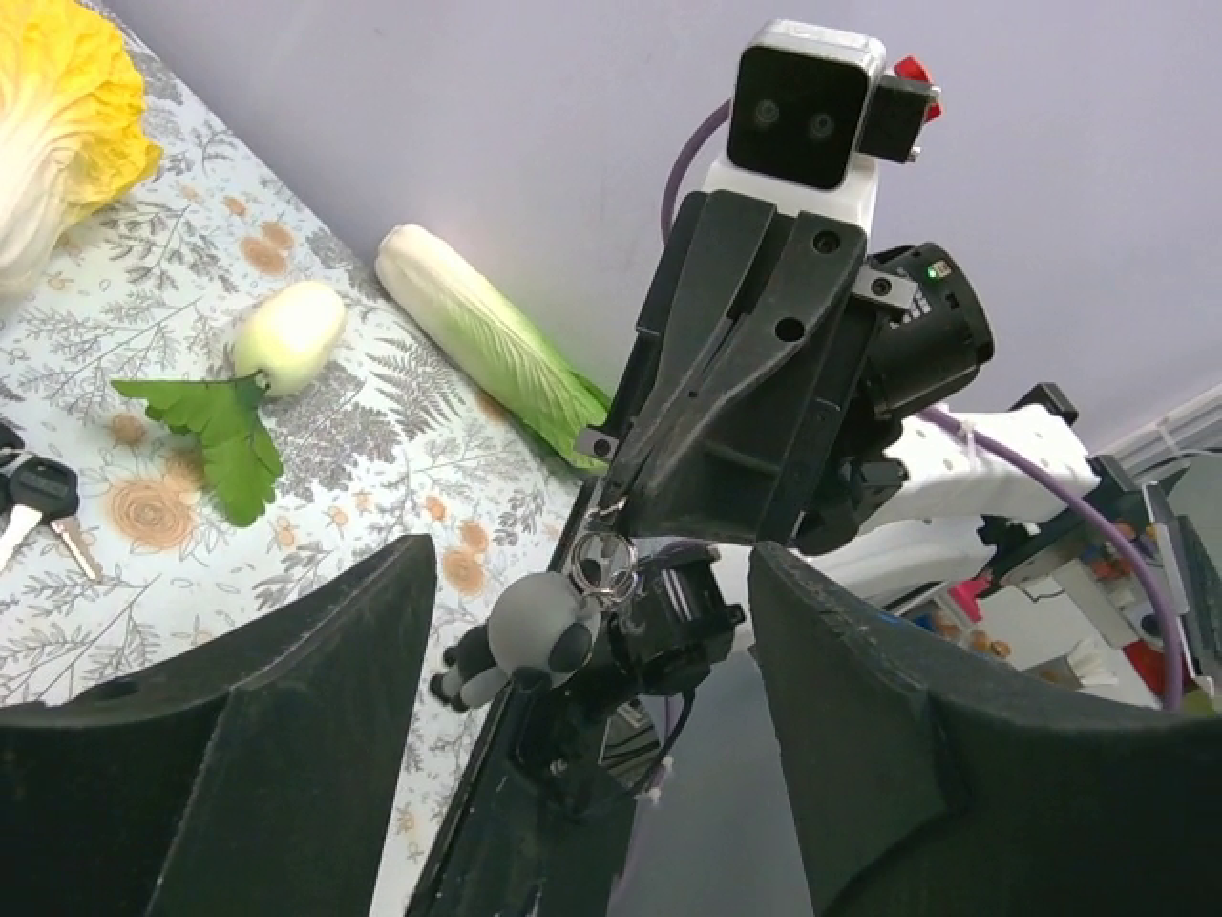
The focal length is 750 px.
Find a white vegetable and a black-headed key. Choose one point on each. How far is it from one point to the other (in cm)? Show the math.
White vegetable: pixel (287, 342), depth ≈ 49.5 cm
Black-headed key: pixel (44, 495), depth ≈ 35.5 cm
Difference in the image plane ≈ 11.3 cm
Depth difference = 49.5 − 35.5 = 14.0 cm
Distance = √(difference in the image plane² + depth difference²) = √(11.3² + 14.0²) = 18.0 cm
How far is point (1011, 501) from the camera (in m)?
0.455
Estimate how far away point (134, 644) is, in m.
0.359
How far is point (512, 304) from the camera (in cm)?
72.7
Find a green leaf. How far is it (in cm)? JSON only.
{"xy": [243, 467], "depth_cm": 45.6}
